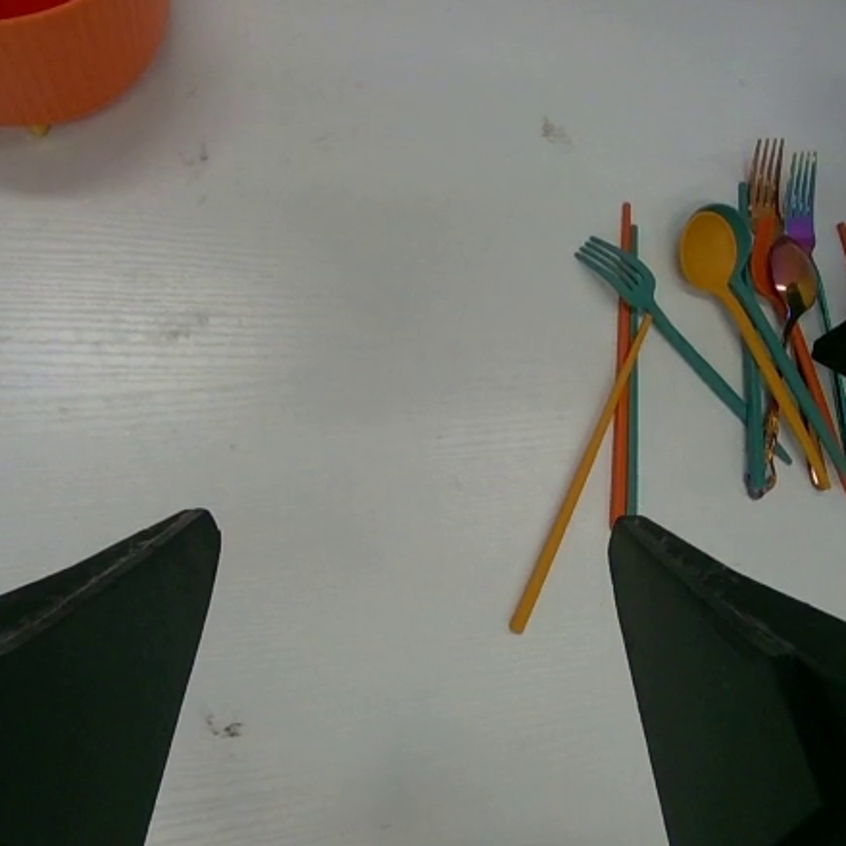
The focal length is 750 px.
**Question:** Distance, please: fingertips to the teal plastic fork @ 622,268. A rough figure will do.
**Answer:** About 31 centimeters.

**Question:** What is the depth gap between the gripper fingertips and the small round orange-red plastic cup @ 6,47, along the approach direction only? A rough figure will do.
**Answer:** About 20 centimeters.

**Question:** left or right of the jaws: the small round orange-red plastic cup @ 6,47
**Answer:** Left.

